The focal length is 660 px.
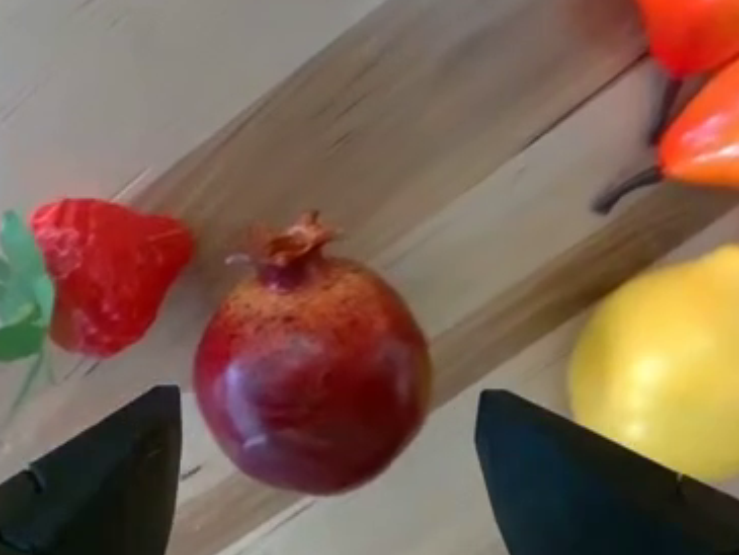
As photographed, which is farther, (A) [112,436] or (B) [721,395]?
(B) [721,395]

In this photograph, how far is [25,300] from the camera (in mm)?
112

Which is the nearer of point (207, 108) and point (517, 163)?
point (207, 108)

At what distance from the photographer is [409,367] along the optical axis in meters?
0.124

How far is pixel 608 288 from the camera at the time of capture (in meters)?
0.172

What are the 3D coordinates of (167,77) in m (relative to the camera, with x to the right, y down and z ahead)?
(-0.041, -0.040, 0.129)

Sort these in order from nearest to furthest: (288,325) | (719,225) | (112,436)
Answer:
1. (112,436)
2. (288,325)
3. (719,225)

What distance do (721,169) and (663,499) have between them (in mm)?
98

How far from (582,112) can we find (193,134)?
0.280 feet

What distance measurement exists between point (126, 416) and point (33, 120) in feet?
0.238

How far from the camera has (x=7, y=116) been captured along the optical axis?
12.3cm

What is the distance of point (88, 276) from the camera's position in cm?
11.2

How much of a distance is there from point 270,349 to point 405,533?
0.308ft

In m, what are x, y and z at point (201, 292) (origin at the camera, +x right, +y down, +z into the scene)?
(-0.038, 0.003, 0.145)

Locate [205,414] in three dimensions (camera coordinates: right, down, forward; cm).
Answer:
(-3.1, 2.6, 12.1)

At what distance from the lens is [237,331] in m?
0.118

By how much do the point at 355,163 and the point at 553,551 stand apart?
0.090 meters

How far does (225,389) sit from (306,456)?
1.9cm

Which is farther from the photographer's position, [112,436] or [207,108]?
[207,108]

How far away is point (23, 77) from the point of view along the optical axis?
12.2 centimetres

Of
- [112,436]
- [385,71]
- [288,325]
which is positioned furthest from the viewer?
[385,71]

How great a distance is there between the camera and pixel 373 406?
0.119 metres

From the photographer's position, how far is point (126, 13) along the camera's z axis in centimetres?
12.3
